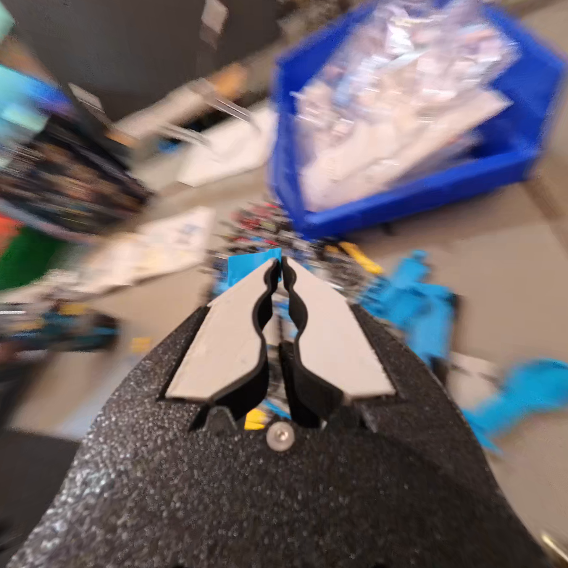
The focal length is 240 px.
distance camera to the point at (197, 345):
7.8 centimetres
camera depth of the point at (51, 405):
40.7 centimetres
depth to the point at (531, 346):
17.3 centimetres
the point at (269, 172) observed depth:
23.8 centimetres
